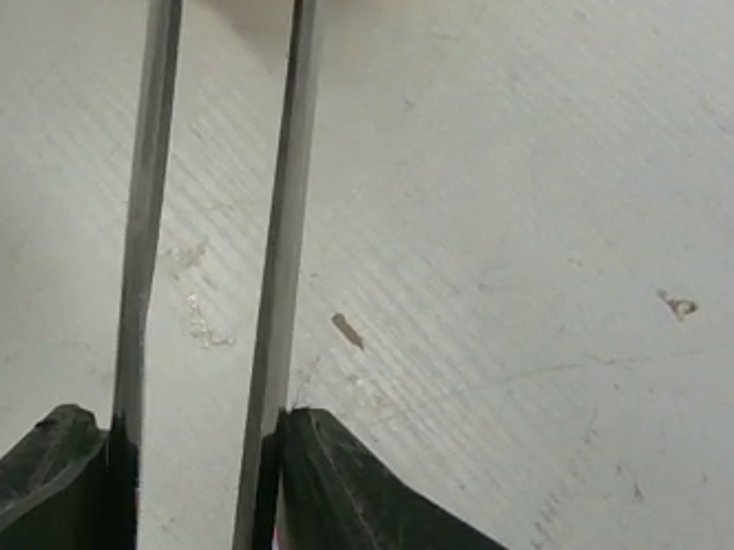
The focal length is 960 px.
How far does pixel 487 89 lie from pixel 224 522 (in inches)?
5.84

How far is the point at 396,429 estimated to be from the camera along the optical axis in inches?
10.90

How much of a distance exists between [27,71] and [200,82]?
0.180ft

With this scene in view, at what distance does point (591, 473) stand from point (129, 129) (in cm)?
16.7

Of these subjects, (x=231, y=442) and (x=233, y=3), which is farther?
(x=233, y=3)

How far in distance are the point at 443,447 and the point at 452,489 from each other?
0.039 feet

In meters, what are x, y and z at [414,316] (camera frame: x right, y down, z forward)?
(0.012, 0.012, 0.282)

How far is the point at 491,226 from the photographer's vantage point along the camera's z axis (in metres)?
0.288

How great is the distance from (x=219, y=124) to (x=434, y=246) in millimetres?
74

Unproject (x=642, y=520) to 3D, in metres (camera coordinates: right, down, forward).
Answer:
(0.074, 0.067, 0.276)

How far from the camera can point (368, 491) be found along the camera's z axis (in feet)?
0.344

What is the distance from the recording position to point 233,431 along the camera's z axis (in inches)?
10.81

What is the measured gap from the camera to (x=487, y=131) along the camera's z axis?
11.52 inches

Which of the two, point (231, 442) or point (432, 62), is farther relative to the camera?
point (432, 62)

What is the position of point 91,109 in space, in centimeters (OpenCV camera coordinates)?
(-8.5, -5.1, 28.9)

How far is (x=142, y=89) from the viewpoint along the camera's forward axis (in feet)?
0.942

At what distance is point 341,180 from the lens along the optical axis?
0.288m

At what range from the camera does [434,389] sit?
0.916ft

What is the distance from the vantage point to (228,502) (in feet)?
0.889
